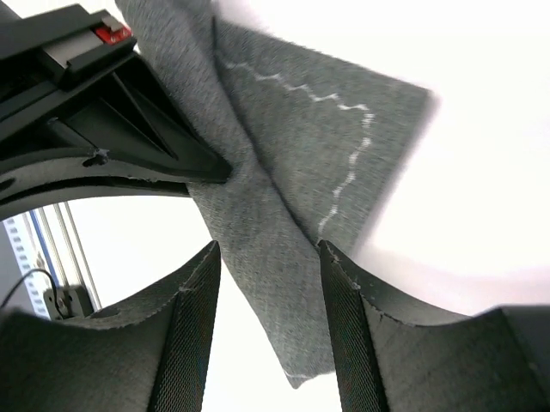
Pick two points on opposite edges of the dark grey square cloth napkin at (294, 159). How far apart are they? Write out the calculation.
Actual size ≈ 13.2 cm
Edges: (193, 198), (423, 110)
Size in the image = √((423 - 193)² + (198 - 110)²) = 246 px
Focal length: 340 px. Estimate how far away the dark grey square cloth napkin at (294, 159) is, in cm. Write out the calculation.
Depth = focal length · actual size / size in the image = 340 · 13.2 / 246 = 18.2 cm
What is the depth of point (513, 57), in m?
0.14
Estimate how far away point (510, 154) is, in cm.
15.2
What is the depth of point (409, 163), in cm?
17.3
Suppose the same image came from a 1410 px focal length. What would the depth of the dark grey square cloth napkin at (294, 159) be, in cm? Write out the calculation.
Depth = focal length · actual size / size in the image = 1410 · 13.2 / 246 = 75.7 cm
